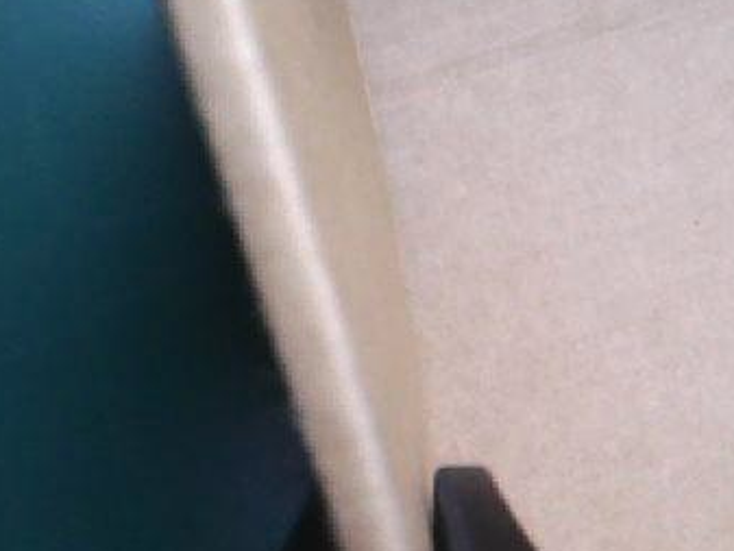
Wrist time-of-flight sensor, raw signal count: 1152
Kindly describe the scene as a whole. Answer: A tan edge, resembling the side of a cardboard box, slants from the upper left to the bottom centre of the view. A dark teal area lies to its left, and a plain, pale brown surface lies to its right. Dark gripper fingers appear at the bottom on either side of the edge, and the image is somewhat blurred.
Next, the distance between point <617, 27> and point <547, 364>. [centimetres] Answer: 5.6
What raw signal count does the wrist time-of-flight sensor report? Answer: 1152
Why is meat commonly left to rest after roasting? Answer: Resting helps the meat retain its juices when it is carved.
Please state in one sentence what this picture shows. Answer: The picture shows a close view of a tan, cardboard-like wall or edge running diagonally between a dark teal area and a pale brown surface, with dark gripper fingers at the bottom.
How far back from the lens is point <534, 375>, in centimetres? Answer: 18.0
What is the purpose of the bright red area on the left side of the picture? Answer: The area on the left is dark teal, not red.
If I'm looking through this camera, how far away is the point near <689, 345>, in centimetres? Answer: 18.3
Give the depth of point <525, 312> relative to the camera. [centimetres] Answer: 17.8
